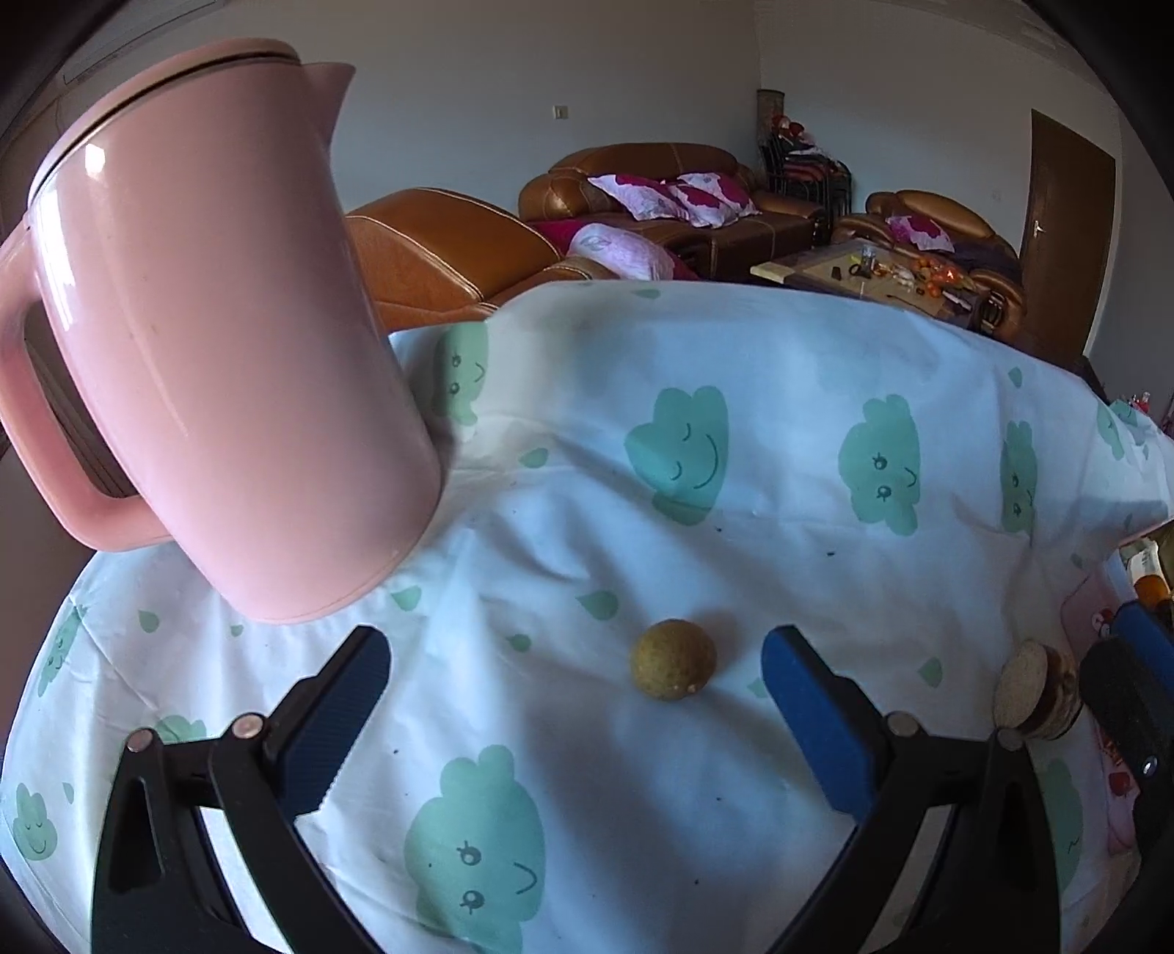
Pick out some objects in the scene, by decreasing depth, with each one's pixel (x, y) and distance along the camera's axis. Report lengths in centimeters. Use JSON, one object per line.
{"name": "pink white pillow", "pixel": [727, 188], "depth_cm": 218.8}
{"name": "brown leather sofa", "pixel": [786, 225], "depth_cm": 216.9}
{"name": "pink white pillow", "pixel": [703, 208], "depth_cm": 196.2}
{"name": "pink white pillow", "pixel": [646, 199], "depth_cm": 178.1}
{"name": "pink white pillow", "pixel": [622, 259], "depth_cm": 102.3}
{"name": "brown leather sofa", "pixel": [425, 256], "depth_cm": 82.5}
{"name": "small brown round fruit", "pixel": [673, 659], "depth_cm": 11.7}

